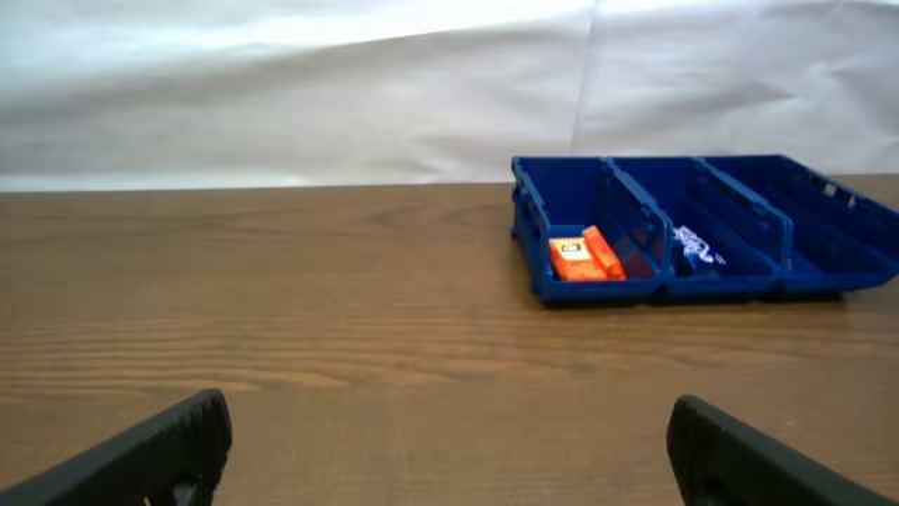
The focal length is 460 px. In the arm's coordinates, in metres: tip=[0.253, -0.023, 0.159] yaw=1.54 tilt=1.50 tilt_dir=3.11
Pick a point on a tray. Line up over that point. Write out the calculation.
Tray: at (731, 283)
Going straight down, the gripper lands: below the image
Gap right in the image ≈ 0.226 m
Gap up in the image ≈ 0.260 m
Image right, in the arm's axes = (cos(yaw), sin(yaw)) = (cos(1.54), sin(1.54)) = (0.031, 1.000)
Image up, in the arm's axes = (-sin(yaw), cos(yaw)) = (-1.000, 0.031)
Move = gap right × image right + gap up × image up = 0.226 × (0.031, 1.000) + 0.260 × (-1.000, 0.031) = (-0.253, 0.234) m
Target = tip + move = (0.253, -0.023) + (-0.253, 0.234) = (0.000, 0.211) m
Length of the move = √((-0.253)² + 0.234²) = 0.345 m
Lined up before the move (within 0.02 m)? 0.345 ≥ 0.02, so no
